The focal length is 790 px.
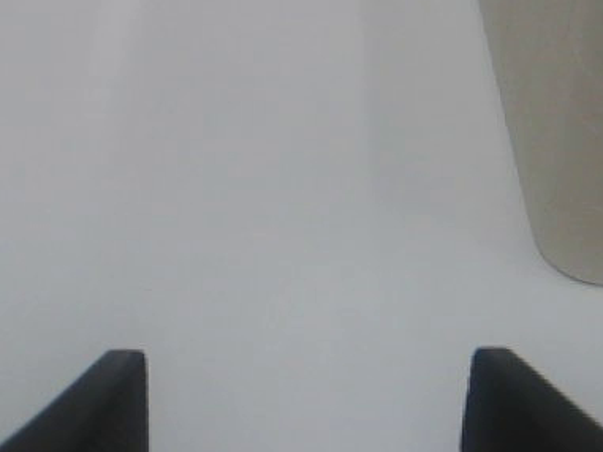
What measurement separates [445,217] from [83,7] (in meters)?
0.312

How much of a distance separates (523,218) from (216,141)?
19.1cm

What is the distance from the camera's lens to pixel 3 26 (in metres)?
0.565

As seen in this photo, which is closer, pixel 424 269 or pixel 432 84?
pixel 424 269

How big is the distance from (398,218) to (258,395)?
0.131 metres

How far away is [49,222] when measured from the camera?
45.7cm

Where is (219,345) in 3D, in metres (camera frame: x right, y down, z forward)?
(-0.042, 0.061, 0.407)

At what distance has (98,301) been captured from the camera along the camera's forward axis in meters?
0.425

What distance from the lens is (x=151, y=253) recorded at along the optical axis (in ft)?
1.452

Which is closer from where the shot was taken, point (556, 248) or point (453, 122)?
point (556, 248)

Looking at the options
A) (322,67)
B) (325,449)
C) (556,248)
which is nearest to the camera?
(325,449)

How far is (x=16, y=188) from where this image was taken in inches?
18.63

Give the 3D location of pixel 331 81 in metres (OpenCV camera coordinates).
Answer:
(0.020, -0.096, 0.522)

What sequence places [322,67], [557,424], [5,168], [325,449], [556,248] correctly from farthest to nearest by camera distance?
1. [322,67]
2. [5,168]
3. [556,248]
4. [325,449]
5. [557,424]

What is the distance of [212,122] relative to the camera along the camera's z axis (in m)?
0.502

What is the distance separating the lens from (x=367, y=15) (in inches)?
22.12

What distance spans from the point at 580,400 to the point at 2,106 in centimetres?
38.8

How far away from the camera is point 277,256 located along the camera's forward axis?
0.439 meters

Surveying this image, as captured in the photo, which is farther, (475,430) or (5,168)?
(5,168)

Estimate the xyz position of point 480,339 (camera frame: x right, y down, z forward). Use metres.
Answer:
(0.091, 0.057, 0.405)

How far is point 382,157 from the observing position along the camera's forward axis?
18.93 inches

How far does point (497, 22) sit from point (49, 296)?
318mm

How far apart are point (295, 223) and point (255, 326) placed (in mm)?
69
